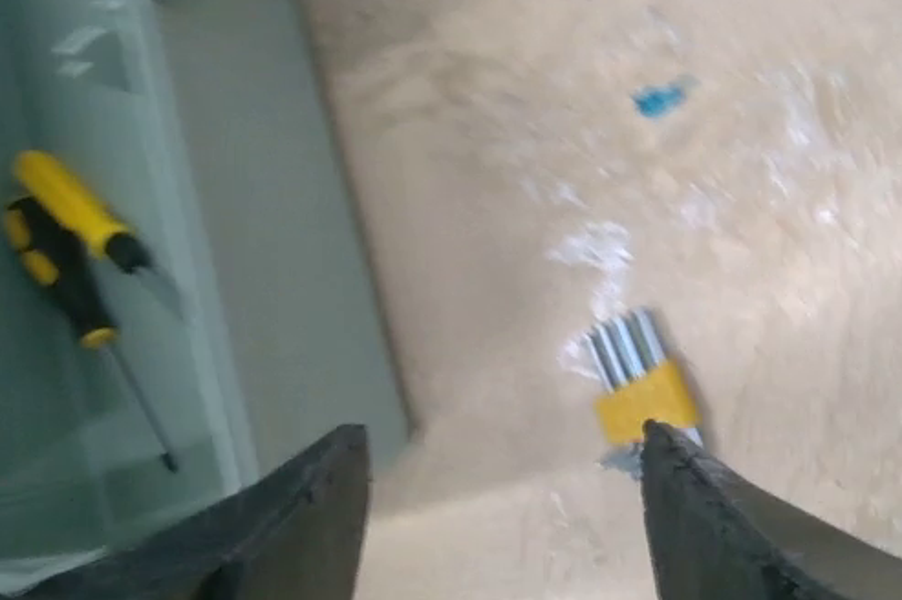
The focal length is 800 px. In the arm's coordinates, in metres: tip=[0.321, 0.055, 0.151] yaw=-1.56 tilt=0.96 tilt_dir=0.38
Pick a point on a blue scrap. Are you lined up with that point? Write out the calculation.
Blue scrap: at (655, 99)
Where the gripper would land if it went straight down: (687, 404)
Gap right in the picture ≈ -0.008 m
Gap up in the picture ≈ 0.105 m
Picture right, in the arm's axes = (cos(yaw), sin(yaw)) = (cos(-1.56), sin(-1.56)) = (0.011, -1.000)
Picture up, in the arm's axes = (-sin(yaw), cos(yaw)) = (1.000, 0.011)
Move = gap right × picture right + gap up × picture up = -0.008 × (0.011, -1.000) + 0.105 × (1.000, 0.011) = (0.105, 0.009) m
New position = tip + move = (0.321, 0.055) + (0.105, 0.009) = (0.426, 0.064) m
Distance to move = √(0.105² + 0.009²) = 0.105 m
Lined up (within 0.02 m)? 0.105 ≥ 0.02, so no
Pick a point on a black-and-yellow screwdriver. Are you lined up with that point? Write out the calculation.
Black-and-yellow screwdriver: at (48, 246)
Where the gripper would land if it went straight down: (687, 404)
Gap right in the picture ≈ -0.286 m
Gap up in the picture ≈ 0.068 m
Picture right, in the arm's axes = (cos(yaw), sin(yaw)) = (cos(-1.56), sin(-1.56)) = (0.011, -1.000)
Picture up, in the arm's axes = (-sin(yaw), cos(yaw)) = (1.000, 0.011)
Move = gap right × picture right + gap up × picture up = -0.286 × (0.011, -1.000) + 0.068 × (1.000, 0.011) = (0.065, 0.287) m
New position = tip + move = (0.321, 0.055) + (0.065, 0.287) = (0.386, 0.342) m
Distance to move = √(0.065² + 0.287²) = 0.294 m
Lined up (within 0.02 m)? 0.294 ≥ 0.02, so no
